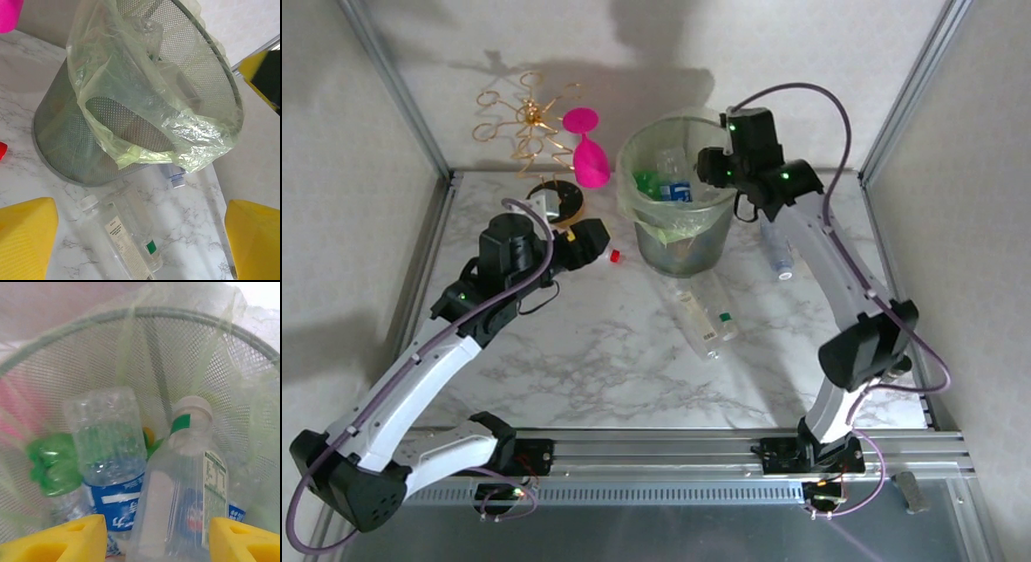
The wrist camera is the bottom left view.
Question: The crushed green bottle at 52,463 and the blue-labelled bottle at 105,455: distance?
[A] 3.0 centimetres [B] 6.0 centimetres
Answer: [B] 6.0 centimetres

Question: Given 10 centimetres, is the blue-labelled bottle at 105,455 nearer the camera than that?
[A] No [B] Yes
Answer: [A] No

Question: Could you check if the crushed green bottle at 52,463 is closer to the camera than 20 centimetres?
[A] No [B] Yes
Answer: [A] No

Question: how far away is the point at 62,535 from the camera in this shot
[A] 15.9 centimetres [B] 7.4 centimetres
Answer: [B] 7.4 centimetres

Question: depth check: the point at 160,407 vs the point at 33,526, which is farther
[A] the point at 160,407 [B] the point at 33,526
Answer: [A] the point at 160,407

